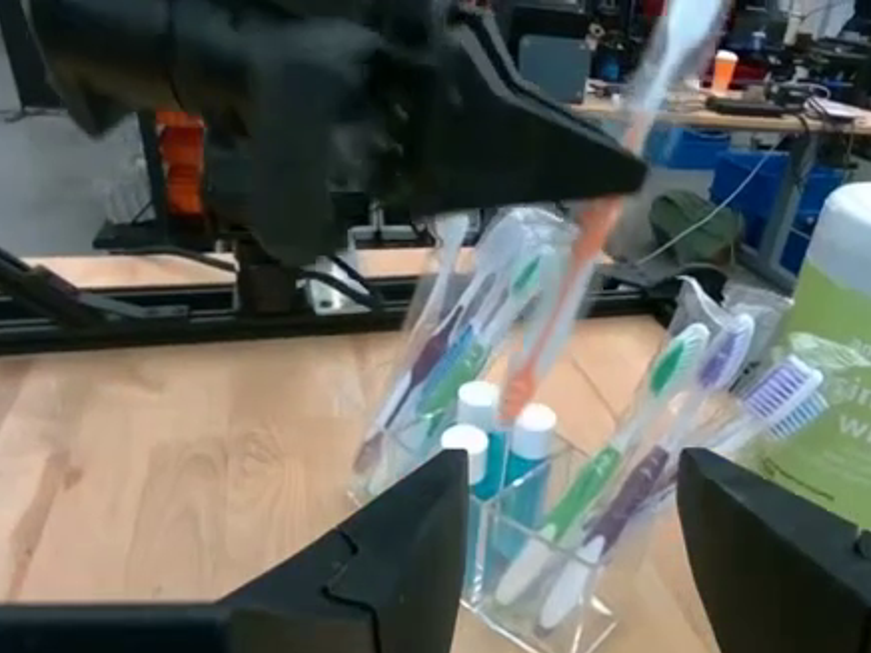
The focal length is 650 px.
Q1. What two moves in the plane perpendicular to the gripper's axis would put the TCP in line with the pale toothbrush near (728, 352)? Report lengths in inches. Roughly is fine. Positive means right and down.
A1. (3, 1)

